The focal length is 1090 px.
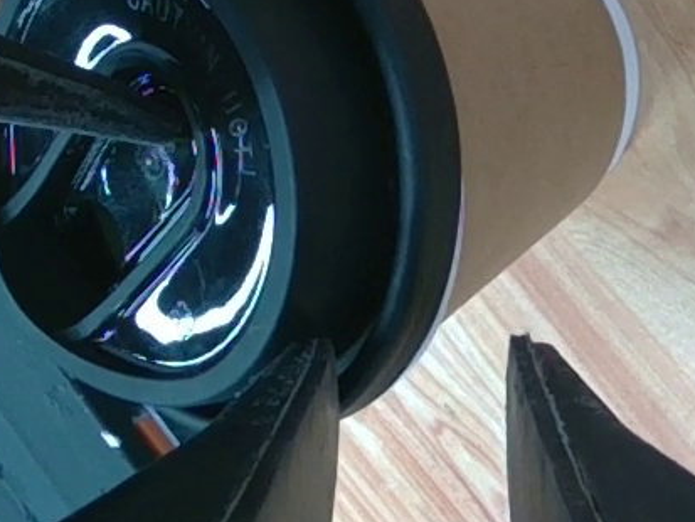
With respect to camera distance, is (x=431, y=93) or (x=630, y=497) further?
(x=431, y=93)

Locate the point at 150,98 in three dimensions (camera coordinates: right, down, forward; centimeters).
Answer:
(-2.6, -2.2, 14.7)

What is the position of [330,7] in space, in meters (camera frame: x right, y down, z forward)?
(-0.002, -0.033, 0.140)

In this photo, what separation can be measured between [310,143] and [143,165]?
31mm

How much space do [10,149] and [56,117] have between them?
40mm

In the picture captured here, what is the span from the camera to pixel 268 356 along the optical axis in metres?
0.14

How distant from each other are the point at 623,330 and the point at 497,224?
86 millimetres

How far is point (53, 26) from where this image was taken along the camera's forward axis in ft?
0.52

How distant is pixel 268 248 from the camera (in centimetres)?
14.1

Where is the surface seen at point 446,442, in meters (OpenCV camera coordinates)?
(0.026, 0.046, 0.277)

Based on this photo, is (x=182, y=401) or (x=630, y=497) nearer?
(x=630, y=497)

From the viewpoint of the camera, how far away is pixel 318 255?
0.14m

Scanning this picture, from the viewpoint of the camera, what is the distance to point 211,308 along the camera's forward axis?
150 millimetres

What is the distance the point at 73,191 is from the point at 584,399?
84 mm

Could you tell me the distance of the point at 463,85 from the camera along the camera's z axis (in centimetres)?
14.6

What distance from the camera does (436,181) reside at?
140 millimetres

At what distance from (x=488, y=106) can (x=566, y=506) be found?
3.04 inches

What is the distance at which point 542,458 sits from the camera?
0.326 ft

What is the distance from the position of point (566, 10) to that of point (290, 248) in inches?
3.16

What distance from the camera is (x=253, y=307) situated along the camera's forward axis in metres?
0.14
